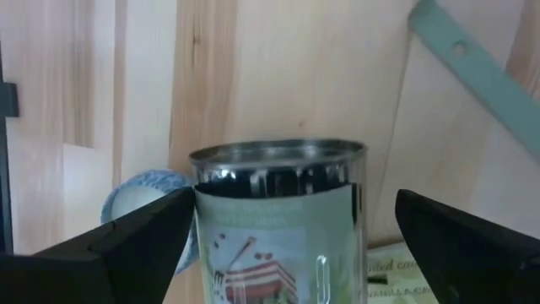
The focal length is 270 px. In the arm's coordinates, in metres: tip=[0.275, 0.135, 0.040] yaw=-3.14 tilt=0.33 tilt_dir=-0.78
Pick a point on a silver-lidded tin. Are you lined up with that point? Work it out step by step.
Silver-lidded tin: pixel (257, 171)
Going straight down, the gripper lands at: (296, 199)
Offset right in the picture ~ -0.010 m
Offset up in the picture ~ 0.015 m
Picture right, in the arm's axes = (cos(yaw), sin(yaw)) = (cos(-3.14), sin(-3.14)) = (-1.000, -0.002)
Picture up, in the arm's axes = (-sin(yaw), cos(yaw)) = (0.002, -1.000)
Move = offset right * picture right + offset up * picture up = -0.010 * (-1.000, -0.002) + 0.015 * (0.002, -1.000) = (0.010, -0.015) m
Goal = tip + move = (0.275, 0.135) + (0.010, -0.015) = (0.285, 0.120) m
Length of the move = sqrt(0.010**2 + (-0.015)**2) = 0.018 m
Lined up (within 0.02 m)? 0.018 < 0.02, so yes
